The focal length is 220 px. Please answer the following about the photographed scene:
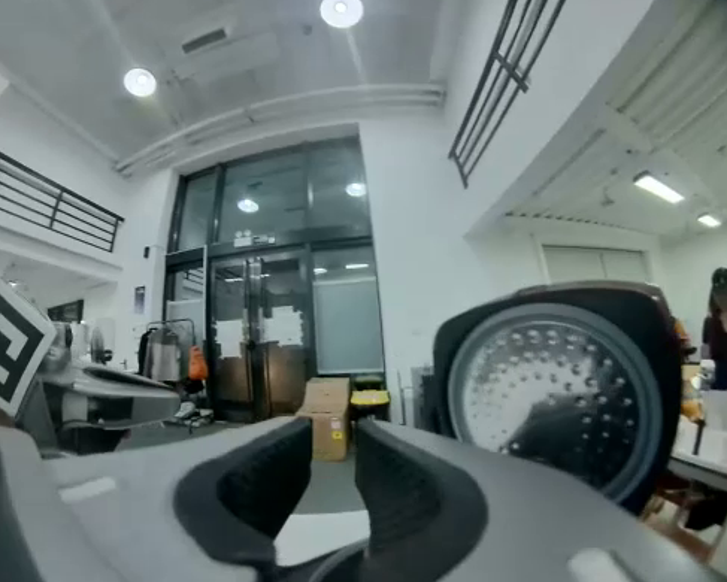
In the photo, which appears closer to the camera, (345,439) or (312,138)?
(345,439)

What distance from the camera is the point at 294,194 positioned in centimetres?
328.2

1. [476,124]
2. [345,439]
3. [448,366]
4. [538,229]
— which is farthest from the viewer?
[538,229]

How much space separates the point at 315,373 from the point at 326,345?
397 mm

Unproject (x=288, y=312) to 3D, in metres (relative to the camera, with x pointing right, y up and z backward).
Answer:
(-1.007, -0.288, -2.901)

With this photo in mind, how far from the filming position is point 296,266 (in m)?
3.028

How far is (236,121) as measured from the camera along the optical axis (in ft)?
9.355

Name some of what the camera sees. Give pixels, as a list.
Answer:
- person (724, 323)

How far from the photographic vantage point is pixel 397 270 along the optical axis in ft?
8.931

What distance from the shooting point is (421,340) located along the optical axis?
2.544m

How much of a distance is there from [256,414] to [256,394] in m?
0.285

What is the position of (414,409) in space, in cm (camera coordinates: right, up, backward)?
(51.2, -113.4, -198.4)

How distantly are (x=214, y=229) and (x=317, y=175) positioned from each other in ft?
6.192

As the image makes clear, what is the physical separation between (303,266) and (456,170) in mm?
2566

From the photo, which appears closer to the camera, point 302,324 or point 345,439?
point 345,439

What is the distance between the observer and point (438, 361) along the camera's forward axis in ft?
0.887

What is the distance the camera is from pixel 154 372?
215.0 centimetres

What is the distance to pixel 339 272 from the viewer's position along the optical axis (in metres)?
3.047
